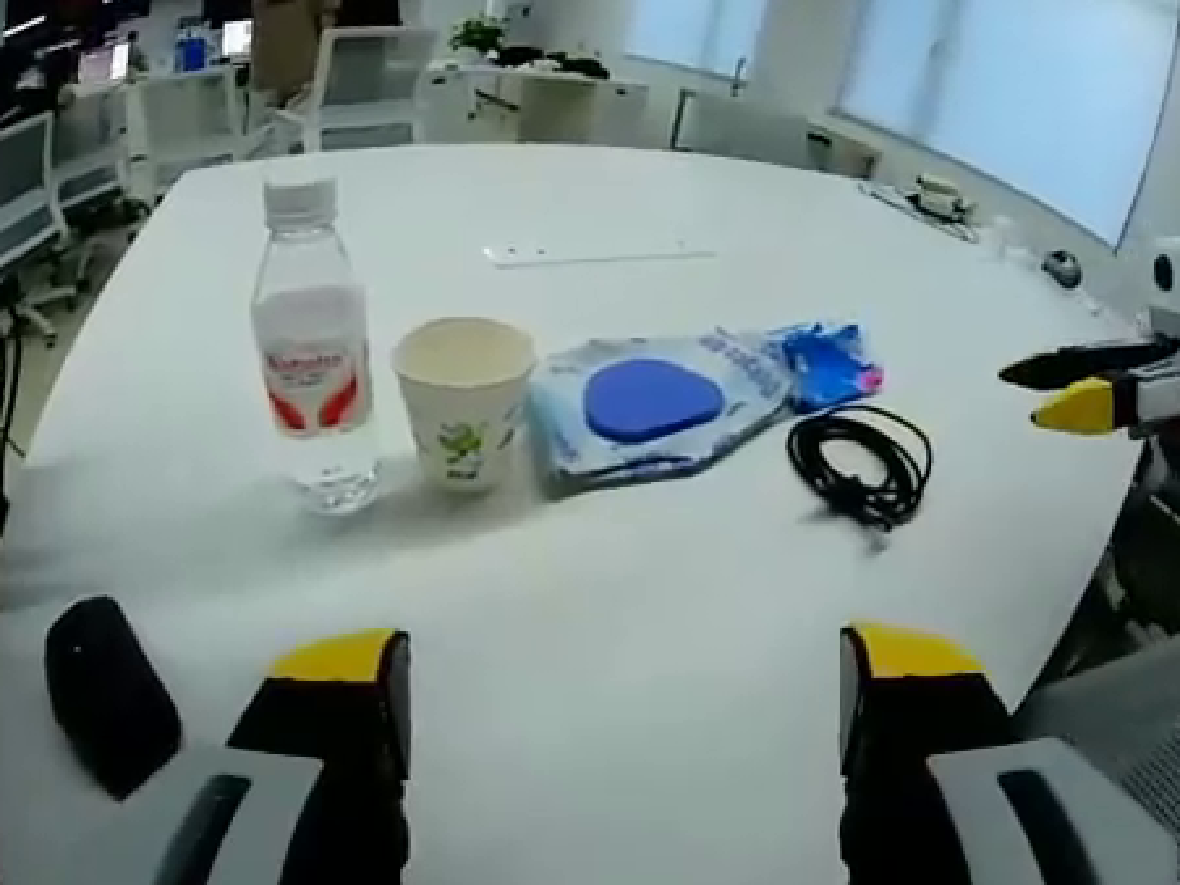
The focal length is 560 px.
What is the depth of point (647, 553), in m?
0.292
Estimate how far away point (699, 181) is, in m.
1.033
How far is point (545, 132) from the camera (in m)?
3.462
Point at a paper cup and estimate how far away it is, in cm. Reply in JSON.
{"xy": [461, 412], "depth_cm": 26.0}
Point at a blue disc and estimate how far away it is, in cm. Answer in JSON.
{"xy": [642, 399], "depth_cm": 38.6}
